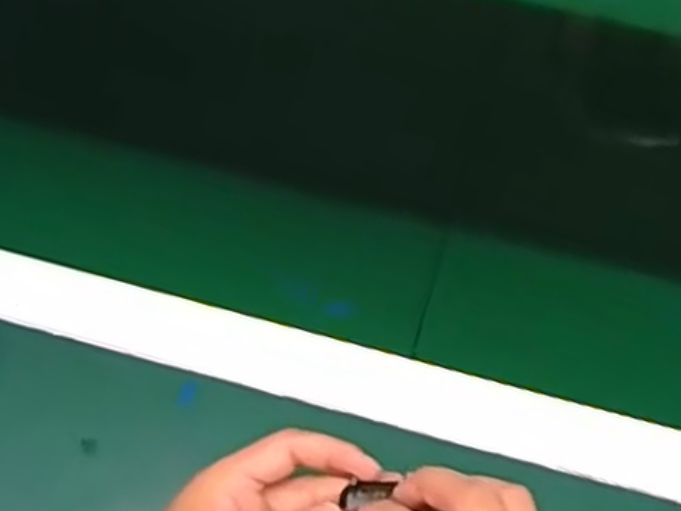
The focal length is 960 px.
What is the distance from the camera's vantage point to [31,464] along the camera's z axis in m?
0.506

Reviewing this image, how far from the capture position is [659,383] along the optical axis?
22.39 inches

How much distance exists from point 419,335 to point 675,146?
2.207ft

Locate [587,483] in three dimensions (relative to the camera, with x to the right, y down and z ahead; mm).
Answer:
(133, 122, 499)

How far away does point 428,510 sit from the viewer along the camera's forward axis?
1.304 feet

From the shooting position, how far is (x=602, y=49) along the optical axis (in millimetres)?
1061

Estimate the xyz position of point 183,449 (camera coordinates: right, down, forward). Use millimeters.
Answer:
(-84, 105, 514)

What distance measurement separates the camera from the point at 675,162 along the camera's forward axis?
1.111m

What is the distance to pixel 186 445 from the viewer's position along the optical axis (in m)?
0.514

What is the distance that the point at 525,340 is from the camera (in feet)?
1.877

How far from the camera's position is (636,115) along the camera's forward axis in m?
1.098

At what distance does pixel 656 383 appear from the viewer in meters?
0.569

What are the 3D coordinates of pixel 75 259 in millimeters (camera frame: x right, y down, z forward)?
(-168, 5, 627)
